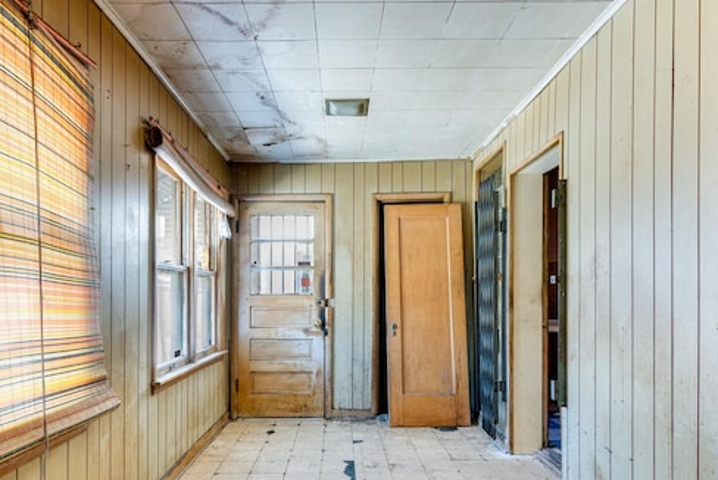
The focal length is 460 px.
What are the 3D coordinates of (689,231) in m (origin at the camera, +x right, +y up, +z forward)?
(1.15, 0.02, 1.62)

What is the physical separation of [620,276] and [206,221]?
2.97 m

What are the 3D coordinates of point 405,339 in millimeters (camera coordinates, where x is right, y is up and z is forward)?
(429, -931, 4230)

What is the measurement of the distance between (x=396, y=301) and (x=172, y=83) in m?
2.56

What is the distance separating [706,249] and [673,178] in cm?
32

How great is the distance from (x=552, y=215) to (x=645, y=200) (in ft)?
8.48

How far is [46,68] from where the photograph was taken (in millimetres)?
1628

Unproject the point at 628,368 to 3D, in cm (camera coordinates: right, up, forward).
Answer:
(115, -55, 195)

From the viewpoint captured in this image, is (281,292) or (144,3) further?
(281,292)

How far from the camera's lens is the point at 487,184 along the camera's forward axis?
4.06 metres

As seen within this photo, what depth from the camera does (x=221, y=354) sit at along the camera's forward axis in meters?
3.96

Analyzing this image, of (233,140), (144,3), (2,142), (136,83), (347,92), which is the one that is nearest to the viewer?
(2,142)

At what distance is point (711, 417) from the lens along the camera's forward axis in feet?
4.89

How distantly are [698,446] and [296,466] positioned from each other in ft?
7.84

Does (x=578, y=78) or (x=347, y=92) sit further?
(x=347, y=92)

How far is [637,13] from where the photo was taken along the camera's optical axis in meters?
1.97

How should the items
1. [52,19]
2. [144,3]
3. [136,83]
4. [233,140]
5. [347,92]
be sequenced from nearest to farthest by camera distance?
[52,19] < [144,3] < [136,83] < [347,92] < [233,140]

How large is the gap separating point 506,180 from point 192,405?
112 inches

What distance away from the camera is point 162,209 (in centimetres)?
287

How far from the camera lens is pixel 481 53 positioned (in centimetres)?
254

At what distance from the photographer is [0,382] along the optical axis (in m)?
1.30

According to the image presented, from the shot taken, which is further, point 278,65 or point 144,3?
point 278,65

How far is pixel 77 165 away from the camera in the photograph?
5.88 feet
